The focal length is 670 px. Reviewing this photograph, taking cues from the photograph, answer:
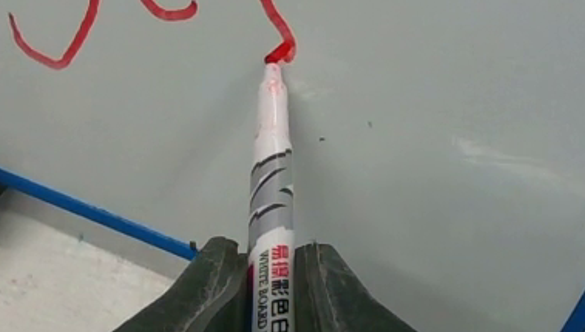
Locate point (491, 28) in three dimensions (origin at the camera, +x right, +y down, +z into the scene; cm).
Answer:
(4.9, -3.4, 16.5)

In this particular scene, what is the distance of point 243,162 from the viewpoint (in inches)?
8.01

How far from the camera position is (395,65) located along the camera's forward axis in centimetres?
17.6

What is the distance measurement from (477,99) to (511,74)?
1.0 centimetres

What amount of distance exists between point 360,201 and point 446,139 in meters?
0.032

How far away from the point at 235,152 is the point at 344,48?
0.048 m

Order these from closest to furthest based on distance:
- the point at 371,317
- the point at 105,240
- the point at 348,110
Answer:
the point at 371,317 < the point at 348,110 < the point at 105,240

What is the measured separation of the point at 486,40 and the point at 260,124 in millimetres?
60

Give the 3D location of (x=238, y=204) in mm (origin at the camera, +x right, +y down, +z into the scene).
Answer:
(-17, 12, 210)

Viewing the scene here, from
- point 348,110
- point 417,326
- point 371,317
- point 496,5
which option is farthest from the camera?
point 417,326

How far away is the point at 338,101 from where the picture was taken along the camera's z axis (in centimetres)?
18.5

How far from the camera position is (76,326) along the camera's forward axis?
0.239 meters

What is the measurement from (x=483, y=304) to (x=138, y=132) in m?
0.118

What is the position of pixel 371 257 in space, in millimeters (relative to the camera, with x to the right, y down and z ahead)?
(24, 28, 204)

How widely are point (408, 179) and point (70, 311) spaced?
0.440 ft

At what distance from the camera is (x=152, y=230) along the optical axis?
22.5cm

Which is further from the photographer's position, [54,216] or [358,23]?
[54,216]

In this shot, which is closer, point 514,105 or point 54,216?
point 514,105

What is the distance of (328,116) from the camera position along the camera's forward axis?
188mm

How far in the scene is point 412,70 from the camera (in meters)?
0.175

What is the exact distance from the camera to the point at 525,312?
196 millimetres

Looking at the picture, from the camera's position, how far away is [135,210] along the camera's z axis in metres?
0.224

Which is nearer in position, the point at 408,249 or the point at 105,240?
the point at 408,249
